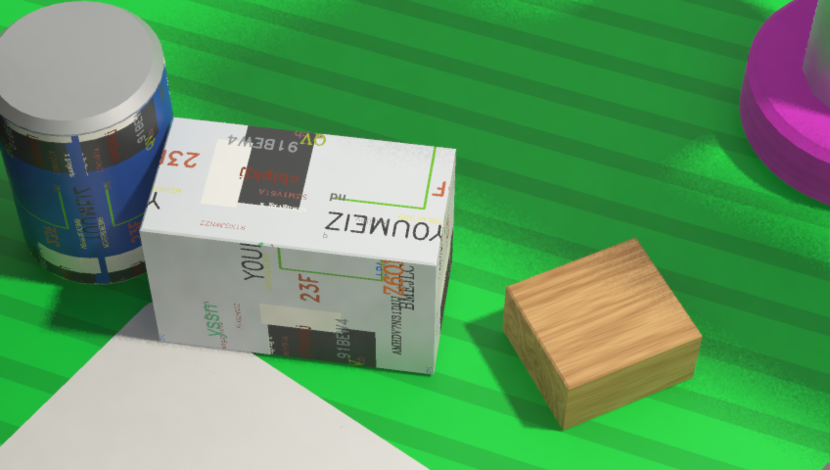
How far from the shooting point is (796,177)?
840 millimetres

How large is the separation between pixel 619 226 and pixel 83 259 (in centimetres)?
24.0

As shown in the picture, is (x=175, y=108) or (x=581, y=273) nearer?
(x=581, y=273)

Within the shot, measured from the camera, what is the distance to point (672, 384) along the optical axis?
78.3 centimetres

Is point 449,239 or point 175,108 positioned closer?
point 449,239

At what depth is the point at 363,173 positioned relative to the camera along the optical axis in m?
0.750

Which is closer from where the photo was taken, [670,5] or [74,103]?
[74,103]

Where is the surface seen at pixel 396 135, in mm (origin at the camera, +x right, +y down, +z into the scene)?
(-9, -47, 869)

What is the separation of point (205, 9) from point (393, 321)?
23.9 centimetres

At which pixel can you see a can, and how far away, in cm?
(83, 135), 73.1 cm

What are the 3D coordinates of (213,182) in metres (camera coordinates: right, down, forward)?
(-0.082, -0.021, 0.747)

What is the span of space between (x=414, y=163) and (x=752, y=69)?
0.191 metres

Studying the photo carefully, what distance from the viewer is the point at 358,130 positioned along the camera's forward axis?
0.871 meters

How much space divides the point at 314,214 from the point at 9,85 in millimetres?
134

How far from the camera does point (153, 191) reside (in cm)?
74.4

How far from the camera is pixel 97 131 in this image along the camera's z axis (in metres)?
0.732

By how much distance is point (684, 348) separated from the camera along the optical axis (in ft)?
2.501

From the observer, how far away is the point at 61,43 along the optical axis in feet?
2.475
